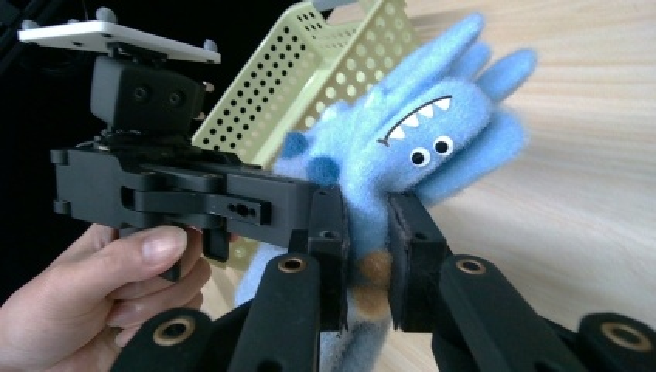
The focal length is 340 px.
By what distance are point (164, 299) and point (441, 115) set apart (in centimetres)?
16.5

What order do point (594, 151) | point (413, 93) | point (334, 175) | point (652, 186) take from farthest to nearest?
point (594, 151), point (652, 186), point (334, 175), point (413, 93)

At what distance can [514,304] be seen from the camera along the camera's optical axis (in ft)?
0.177

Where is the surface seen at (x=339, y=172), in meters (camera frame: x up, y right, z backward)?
(0.004, 0.004, -0.110)

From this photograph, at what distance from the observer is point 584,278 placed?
164mm

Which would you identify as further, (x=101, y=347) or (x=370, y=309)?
(x=101, y=347)

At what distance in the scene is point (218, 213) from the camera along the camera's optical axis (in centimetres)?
12.9

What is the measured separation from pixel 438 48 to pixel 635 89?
7.03 inches

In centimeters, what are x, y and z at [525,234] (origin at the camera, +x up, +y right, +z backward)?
(-2.8, 11.4, -19.2)

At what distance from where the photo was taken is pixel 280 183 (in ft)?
0.393

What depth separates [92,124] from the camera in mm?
855

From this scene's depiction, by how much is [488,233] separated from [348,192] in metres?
0.146

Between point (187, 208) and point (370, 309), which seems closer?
point (370, 309)

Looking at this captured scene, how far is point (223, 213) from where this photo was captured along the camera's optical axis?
129mm

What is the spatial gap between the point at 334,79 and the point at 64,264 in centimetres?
21.2

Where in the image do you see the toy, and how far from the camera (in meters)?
(403, 155), 0.088 meters

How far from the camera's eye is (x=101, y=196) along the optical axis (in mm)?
139

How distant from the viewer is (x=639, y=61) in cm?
19.9
